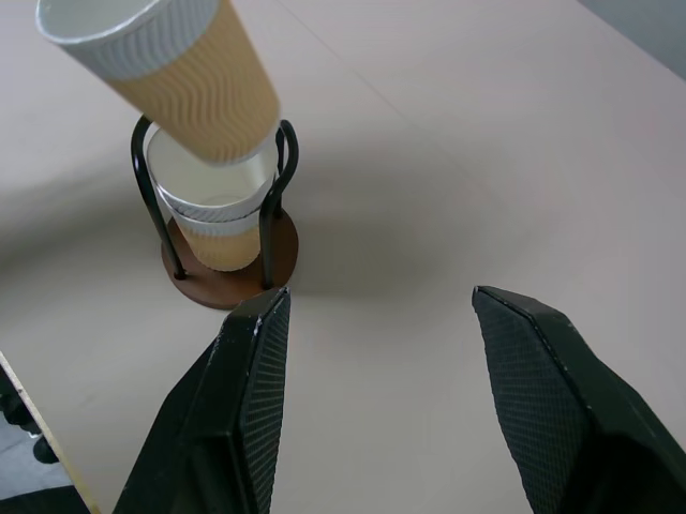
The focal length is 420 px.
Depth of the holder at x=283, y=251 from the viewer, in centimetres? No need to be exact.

34 centimetres or so.

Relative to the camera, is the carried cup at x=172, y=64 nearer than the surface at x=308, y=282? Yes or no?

yes

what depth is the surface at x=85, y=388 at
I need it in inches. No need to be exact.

The depth is 11 inches.

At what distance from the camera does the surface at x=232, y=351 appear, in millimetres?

The surface at x=232, y=351 sits about 70 millimetres away.

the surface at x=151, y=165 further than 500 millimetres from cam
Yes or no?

no

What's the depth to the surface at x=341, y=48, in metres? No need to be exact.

It's 0.46 metres away.

